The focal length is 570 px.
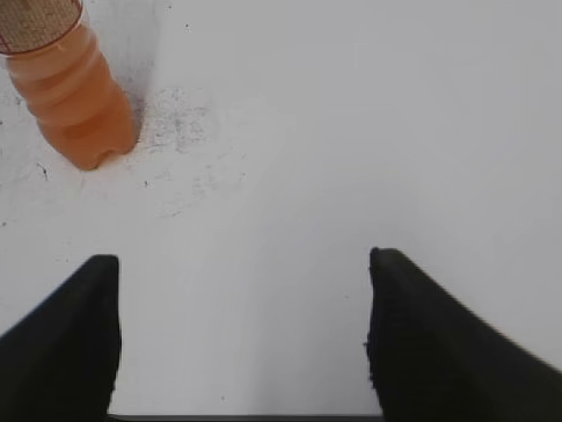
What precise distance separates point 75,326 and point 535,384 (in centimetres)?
6.8

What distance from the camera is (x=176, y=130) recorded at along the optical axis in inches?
15.60

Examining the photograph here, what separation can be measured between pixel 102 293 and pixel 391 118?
31.5 centimetres

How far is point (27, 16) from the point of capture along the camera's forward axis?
0.27 m

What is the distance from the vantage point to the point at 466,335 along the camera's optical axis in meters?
0.09

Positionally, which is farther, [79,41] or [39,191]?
[39,191]

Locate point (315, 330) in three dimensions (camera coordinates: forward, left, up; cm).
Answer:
(32.1, -1.9, -6.6)

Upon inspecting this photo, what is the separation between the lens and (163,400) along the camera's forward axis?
30.6 centimetres

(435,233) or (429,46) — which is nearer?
(435,233)

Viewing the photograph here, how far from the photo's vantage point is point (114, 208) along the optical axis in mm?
366

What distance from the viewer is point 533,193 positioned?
35.8cm

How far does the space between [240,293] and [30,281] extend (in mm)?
129

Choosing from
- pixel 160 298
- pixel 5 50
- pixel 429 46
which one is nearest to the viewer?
pixel 5 50

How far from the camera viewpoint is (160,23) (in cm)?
45.2

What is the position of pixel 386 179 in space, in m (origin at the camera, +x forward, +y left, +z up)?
(0.367, -0.067, 0.021)

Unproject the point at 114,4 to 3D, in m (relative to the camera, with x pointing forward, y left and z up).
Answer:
(0.466, 0.141, 0.175)

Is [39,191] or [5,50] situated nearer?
[5,50]

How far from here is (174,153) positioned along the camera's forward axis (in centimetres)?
38.6

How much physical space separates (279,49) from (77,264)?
0.22 m

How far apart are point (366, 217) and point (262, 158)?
0.08 meters

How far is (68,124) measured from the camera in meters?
0.34

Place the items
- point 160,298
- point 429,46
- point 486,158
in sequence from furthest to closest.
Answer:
point 429,46 → point 486,158 → point 160,298

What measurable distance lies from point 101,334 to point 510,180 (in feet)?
1.03
